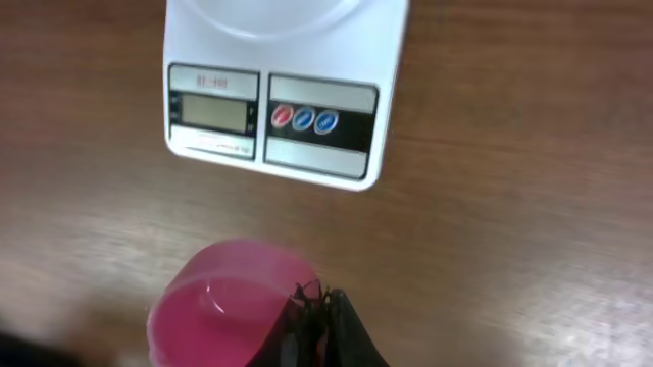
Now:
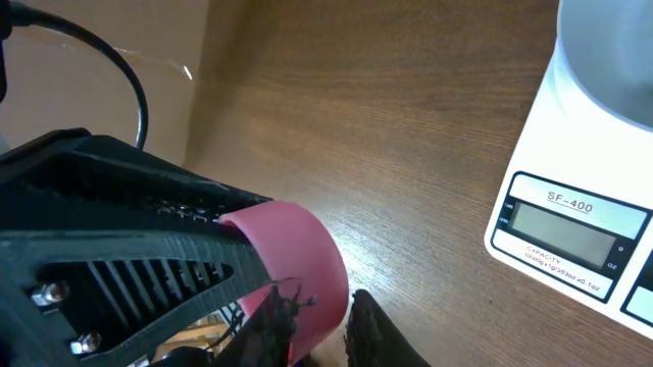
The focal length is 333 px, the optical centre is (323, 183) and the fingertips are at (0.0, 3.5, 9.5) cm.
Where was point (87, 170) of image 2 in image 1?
out of view
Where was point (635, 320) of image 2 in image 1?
[273, 166]
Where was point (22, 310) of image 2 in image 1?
out of view
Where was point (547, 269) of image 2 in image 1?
[214, 148]
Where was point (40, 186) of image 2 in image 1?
out of view
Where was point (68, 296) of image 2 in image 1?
out of view
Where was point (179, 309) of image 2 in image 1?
out of view
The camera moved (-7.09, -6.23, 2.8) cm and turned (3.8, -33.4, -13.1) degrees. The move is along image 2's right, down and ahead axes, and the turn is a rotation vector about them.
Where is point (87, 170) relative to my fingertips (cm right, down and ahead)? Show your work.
In image 1: out of view, so can't triangulate
Depth ≈ 11.2 cm
Right of the camera ≈ -8.1 cm
Down from the camera ≈ -0.4 cm
Offset = (right, down, depth) - fingertips = (-8.1, -0.4, 11.2) - (0.0, 3.5, 9.5) = (-8.1, -3.9, 1.7) cm
Between the fingers? no
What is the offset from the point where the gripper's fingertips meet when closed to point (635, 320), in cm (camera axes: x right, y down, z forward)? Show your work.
In image 1: (273, 166)
Lens distortion: small
Without the rotation = (273, 166) rotated by (-3.8, 33.4, 13.1) degrees = (479, 200)
Parallax in x = 479 - 635 = -156 px
Pixels from centre = 479 - 323 = 156 px
Depth = (focal length * move right - pixels from centre * move ahead) / parallax = (333 * (-7.09) - 156 * 2.8) / (-156) = (-2360.97 - 436.8) / (-156) = -2797.77 / (-156) = 17.9 cm
Right of the camera ≈ 16.9 cm
Down from the camera ≈ 7.5 cm
Offset = (right, down, depth) - fingertips = (16.9, 7.5, 17.9) - (0.0, 3.5, 9.5) = (16.9, 4.0, 8.4) cm
Between the fingers? no
